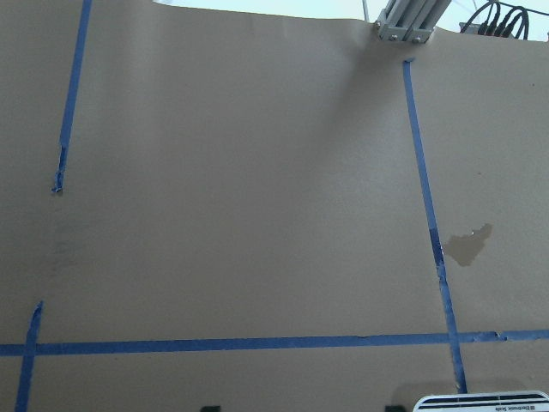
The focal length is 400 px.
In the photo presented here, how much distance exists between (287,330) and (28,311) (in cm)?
23.7

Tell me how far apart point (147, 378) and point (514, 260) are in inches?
15.86

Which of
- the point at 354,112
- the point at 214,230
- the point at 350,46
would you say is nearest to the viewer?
the point at 214,230

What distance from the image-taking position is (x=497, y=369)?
402mm

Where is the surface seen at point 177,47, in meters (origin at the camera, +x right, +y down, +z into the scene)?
(-0.117, -0.192, 0.476)

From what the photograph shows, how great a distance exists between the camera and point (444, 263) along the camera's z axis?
43.3 cm

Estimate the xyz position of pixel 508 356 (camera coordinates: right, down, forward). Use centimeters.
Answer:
(24.0, 15.2, 40.8)

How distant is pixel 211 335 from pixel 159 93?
0.270m

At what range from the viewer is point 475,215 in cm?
45.9

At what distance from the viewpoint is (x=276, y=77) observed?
0.482 m

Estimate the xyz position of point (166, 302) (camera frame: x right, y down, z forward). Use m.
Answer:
(-0.102, 0.089, 0.378)

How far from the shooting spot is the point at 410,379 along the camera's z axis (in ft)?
1.267

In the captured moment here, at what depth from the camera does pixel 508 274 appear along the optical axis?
440 mm

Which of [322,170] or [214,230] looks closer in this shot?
[214,230]

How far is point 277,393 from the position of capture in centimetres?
36.5

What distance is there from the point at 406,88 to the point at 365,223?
193 millimetres

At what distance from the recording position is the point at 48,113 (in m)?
0.424

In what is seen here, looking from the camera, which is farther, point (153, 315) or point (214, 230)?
point (214, 230)

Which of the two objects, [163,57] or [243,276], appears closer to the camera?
[243,276]

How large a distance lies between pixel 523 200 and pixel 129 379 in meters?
0.472

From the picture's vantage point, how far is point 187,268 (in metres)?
0.391

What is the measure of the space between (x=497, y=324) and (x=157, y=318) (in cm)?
34.8

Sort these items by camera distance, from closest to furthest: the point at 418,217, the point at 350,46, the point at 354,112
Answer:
the point at 418,217 < the point at 354,112 < the point at 350,46
